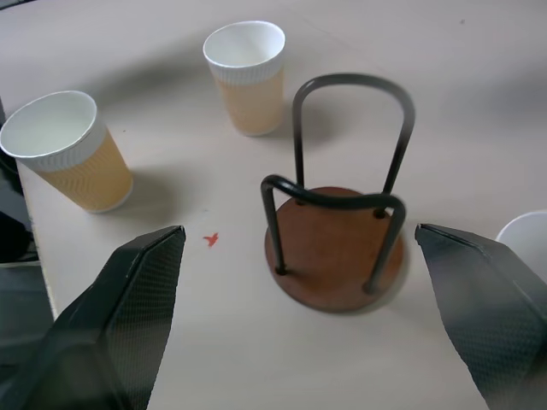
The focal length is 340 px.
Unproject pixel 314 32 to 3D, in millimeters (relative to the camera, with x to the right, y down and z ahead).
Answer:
(59, -225, 435)

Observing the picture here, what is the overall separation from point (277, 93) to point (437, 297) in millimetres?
260

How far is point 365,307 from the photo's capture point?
239mm

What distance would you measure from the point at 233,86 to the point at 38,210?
0.729 feet

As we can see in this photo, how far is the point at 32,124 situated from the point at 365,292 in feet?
0.96

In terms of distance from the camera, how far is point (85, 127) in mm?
287

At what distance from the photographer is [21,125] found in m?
0.27

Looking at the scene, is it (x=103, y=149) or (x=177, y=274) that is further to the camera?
(x=103, y=149)

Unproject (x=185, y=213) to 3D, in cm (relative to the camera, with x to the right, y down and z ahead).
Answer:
(-7.5, 0.8, 30.2)

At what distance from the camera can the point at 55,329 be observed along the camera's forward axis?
0.06 meters

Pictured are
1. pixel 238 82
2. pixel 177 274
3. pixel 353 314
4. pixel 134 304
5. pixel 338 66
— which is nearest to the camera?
pixel 134 304

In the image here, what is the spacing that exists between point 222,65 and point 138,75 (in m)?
0.19

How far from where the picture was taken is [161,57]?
43.8cm

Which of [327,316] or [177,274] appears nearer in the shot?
[177,274]

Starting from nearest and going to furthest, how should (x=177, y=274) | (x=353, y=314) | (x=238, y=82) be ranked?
(x=177, y=274) → (x=353, y=314) → (x=238, y=82)

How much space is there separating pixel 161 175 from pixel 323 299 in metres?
0.20

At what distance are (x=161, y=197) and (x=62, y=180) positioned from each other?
82mm

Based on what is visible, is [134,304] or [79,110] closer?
[134,304]

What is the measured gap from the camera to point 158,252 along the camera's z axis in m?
0.08

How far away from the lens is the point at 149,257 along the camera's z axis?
0.07 meters

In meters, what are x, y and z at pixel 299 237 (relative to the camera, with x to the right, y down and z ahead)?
(0.024, 0.026, 0.268)

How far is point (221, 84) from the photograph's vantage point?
30.7 cm

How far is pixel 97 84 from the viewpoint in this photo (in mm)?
421
